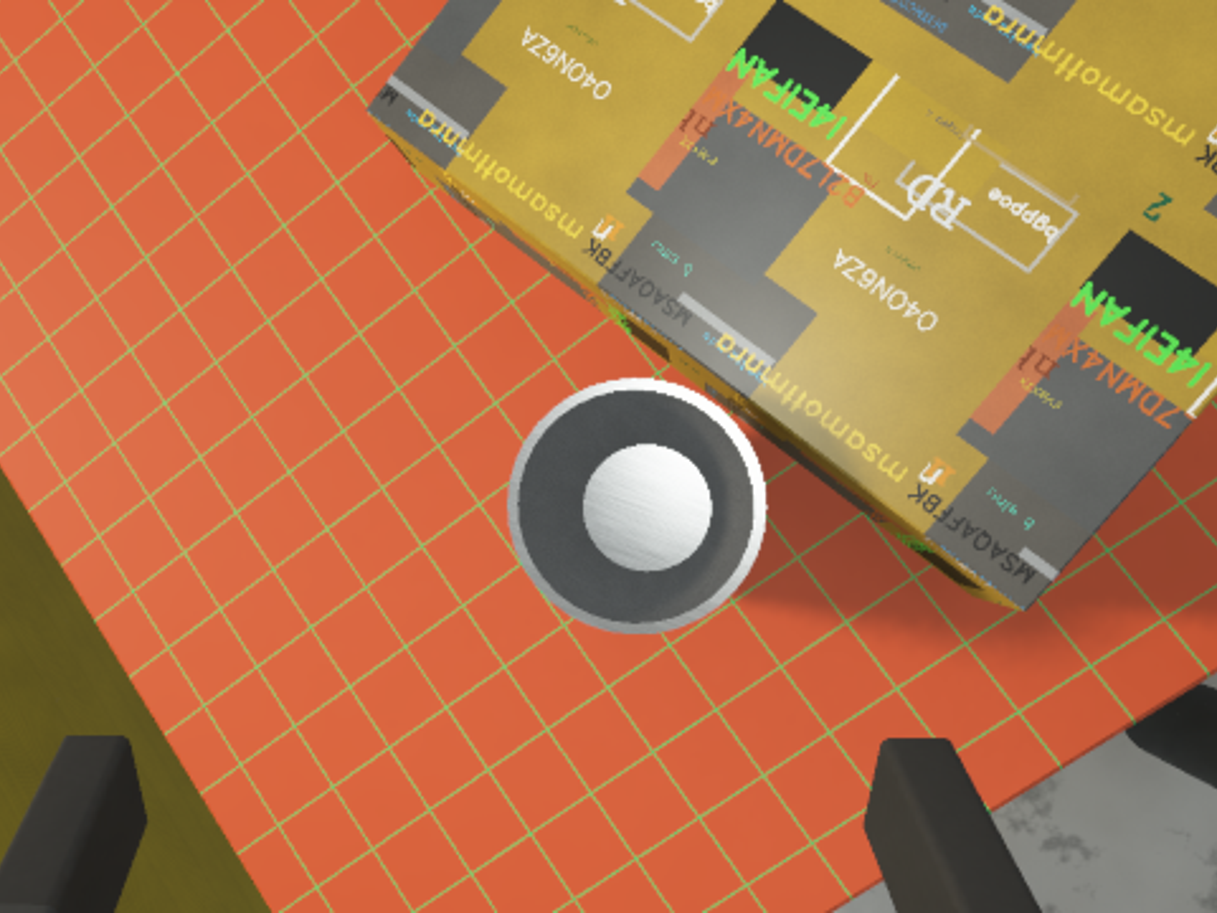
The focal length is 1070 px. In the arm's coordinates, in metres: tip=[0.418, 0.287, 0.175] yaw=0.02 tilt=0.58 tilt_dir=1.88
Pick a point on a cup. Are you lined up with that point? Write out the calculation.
Cup: pixel (637, 505)
Going straight down, the gripper lands at: (619, 622)
Error right in the image ≈ 0.001 m
Error up in the image ≈ 0.033 m
Image right, in the arm's axes = (cos(yaw), sin(yaw)) = (cos(0.02), sin(0.02)) = (1.000, 0.020)
Image up, in the arm's axes = (-sin(yaw), cos(yaw)) = (-0.020, 1.000)
Move = error right × image right + error up × image up = 0.001 × (1.000, 0.020) + 0.033 × (-0.020, 1.000) = (0.000, 0.033) m
New position = tip + move = (0.418, 0.287) + (0.000, 0.033) = (0.418, 0.320) m
Length of the move = √(0.000² + 0.033²) = 0.033 m
Lined up (within 0.02 m)? 0.033 ≥ 0.02, so no
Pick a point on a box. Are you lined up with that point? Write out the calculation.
Box: pixel (888, 229)
Going straight down, the gripper lands at: (619, 622)
Error right in the image ≈ 0.075 m
Error up in the image ≈ 0.110 m
Image right, in the arm's axes = (cos(yaw), sin(yaw)) = (cos(0.02), sin(0.02)) = (1.000, 0.020)
Image up, in the arm's axes = (-sin(yaw), cos(yaw)) = (-0.020, 1.000)
Move = error right × image right + error up × image up = 0.075 × (1.000, 0.020) + 0.110 × (-0.020, 1.000) = (0.073, 0.112) m
New position = tip + move = (0.418, 0.287) + (0.073, 0.112) = (0.491, 0.399) m
Length of the move = √(0.073² + 0.112²) = 0.134 m
Lined up (within 0.02 m)? 0.134 ≥ 0.02, so no
